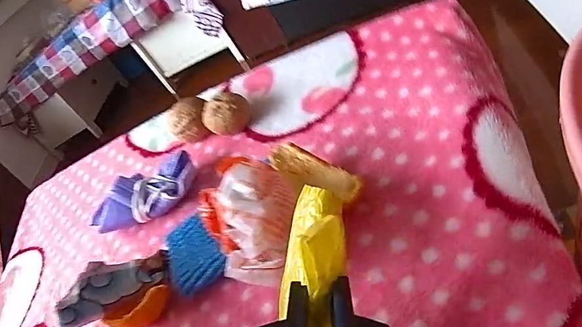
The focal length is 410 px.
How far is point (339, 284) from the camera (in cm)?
11.6
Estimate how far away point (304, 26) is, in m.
1.377
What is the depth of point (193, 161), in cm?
31.5
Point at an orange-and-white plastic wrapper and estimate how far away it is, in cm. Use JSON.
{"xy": [247, 212], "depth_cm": 17.8}
